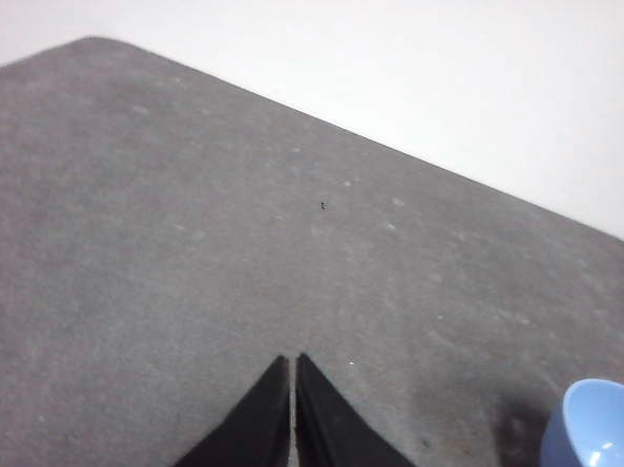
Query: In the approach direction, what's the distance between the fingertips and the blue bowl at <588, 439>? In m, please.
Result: 0.133 m
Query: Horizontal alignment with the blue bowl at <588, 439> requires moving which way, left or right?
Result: right
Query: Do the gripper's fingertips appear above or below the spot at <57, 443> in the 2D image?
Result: above
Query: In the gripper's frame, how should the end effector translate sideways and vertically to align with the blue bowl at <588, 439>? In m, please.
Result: 0.181 m right; 0.140 m down
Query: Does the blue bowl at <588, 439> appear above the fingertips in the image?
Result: no
